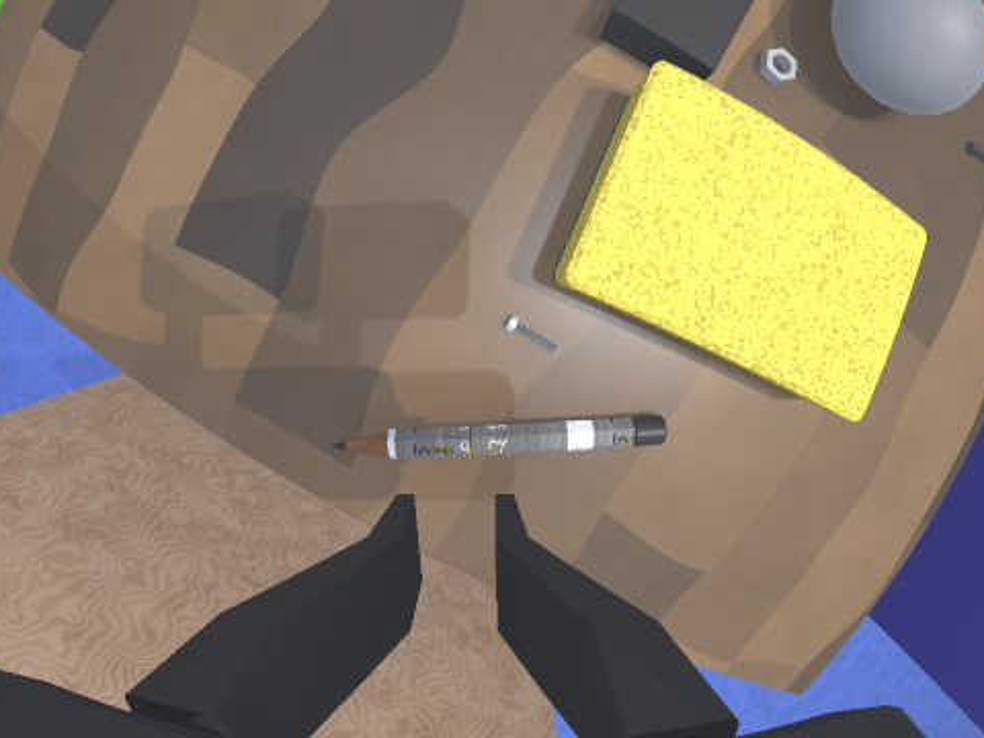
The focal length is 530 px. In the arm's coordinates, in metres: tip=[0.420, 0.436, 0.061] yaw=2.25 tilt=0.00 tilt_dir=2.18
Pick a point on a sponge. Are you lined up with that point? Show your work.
Sponge: at (743, 242)
Going straight down, the gripper lands at: (470, 442)
Error right in the picture ≈ 0.082 m
Error up in the picture ≈ 0.066 m
Picture right, in the arm's axes = (cos(yaw), sin(yaw)) = (cos(2.25), sin(2.25)) = (-0.628, 0.778)
Picture up, in the arm's axes = (-sin(yaw), cos(yaw)) = (-0.778, -0.628)
Move = error right * picture right + error up * picture up = 0.082 * (-0.628, 0.778) + 0.066 * (-0.778, -0.628) = (-0.103, 0.022) m
New position = tip + move = (0.420, 0.436) + (-0.103, 0.022) = (0.317, 0.458) m
Length of the move = sqrt((-0.103)^2 + 0.022^2) = 0.105 m
Lined up (within 0.02 m)? 0.105 >= 0.02, so no
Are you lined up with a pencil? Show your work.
Pencil: at (513, 437)
Going straight down, the gripper lands at: (470, 442)
Error right in the picture ≈ 0.015 m
Error up in the picture ≈ 0.002 m
Picture right, in the arm's axes = (cos(yaw), sin(yaw)) = (cos(2.25), sin(2.25)) = (-0.628, 0.778)
Picture up, in the arm's axes = (-sin(yaw), cos(yaw)) = (-0.778, -0.628)
Move = error right * picture right + error up * picture up = 0.015 * (-0.628, 0.778) + 0.002 * (-0.778, -0.628) = (-0.011, 0.010) m
New position = tip + move = (0.420, 0.436) + (-0.011, 0.010) = (0.409, 0.446) m
Length of the move = sqrt((-0.011)^2 + 0.010^2) = 0.015 m
Lined up (within 0.02 m)? 0.015 < 0.02, so yes
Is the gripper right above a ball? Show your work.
Ball: at (915, 50)
Going straight down, the gripper lands at: (470, 442)
Error right in the picture ≈ 0.148 m
Error up in the picture ≈ 0.137 m
Picture right, in the arm's axes = (cos(yaw), sin(yaw)) = (cos(2.25), sin(2.25)) = (-0.628, 0.778)
Picture up, in the arm's axes = (-sin(yaw), cos(yaw)) = (-0.778, -0.628)
Move = error right * picture right + error up * picture up = 0.148 * (-0.628, 0.778) + 0.137 * (-0.778, -0.628) = (-0.200, 0.029) m
New position = tip + move = (0.420, 0.436) + (-0.200, 0.029) = (0.220, 0.465) m
Length of the move = sqrt((-0.200)^2 + 0.029^2) = 0.202 m
Lined up (within 0.02 m)? 0.202 >= 0.02, so no
